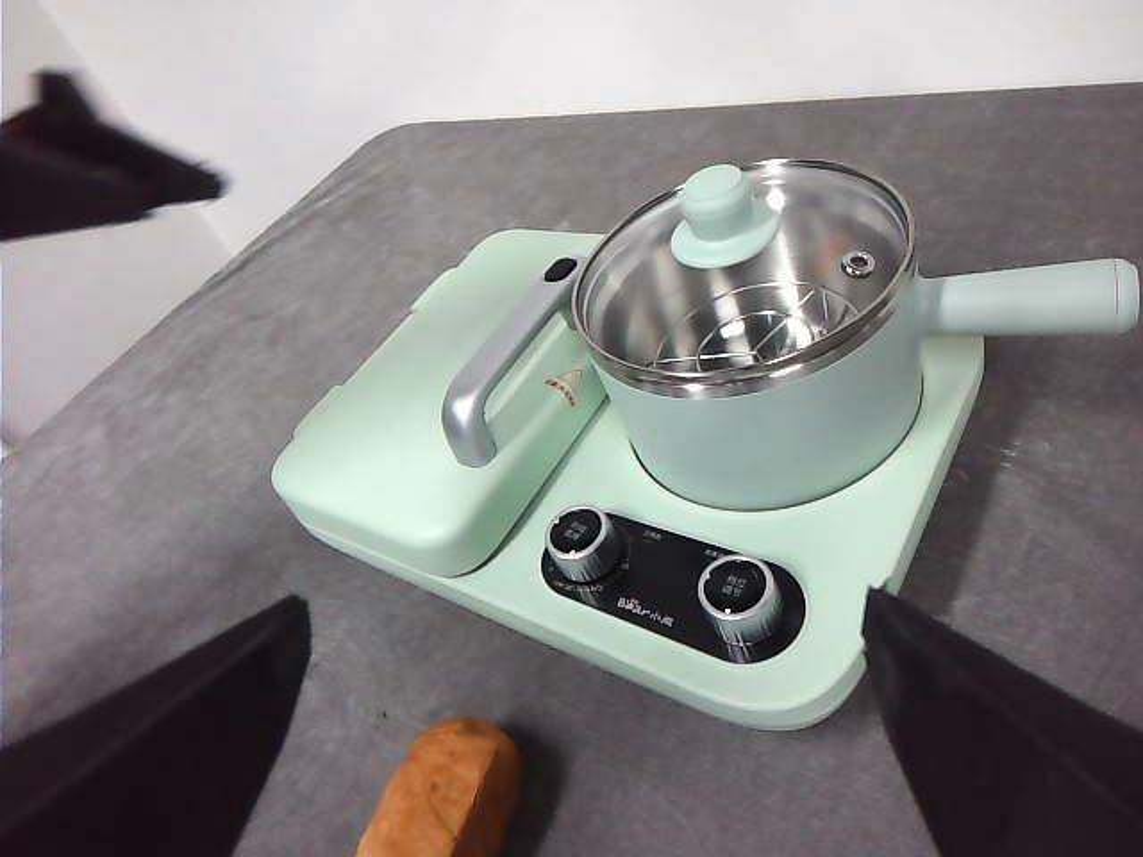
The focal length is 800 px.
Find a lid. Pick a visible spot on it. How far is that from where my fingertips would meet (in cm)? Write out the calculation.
Where the fingertips would meet: pixel (592, 619), depth ≈ 12.3 cm
Lid: pixel (752, 275), depth ≈ 35.8 cm
Forward = object depth - fingertip depth = 35.8 - 12.3 = 23.5 cm
Right of the fingertips ≈ 7.3 cm
Down from the fingertips ≈ -9.6 cm
Distance = √(forward² + right² + down²) = √(23.5² + 7.3² + (-9.6)²) = 26.4 cm
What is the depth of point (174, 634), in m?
0.541
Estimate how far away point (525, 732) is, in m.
0.407
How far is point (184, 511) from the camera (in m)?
0.632
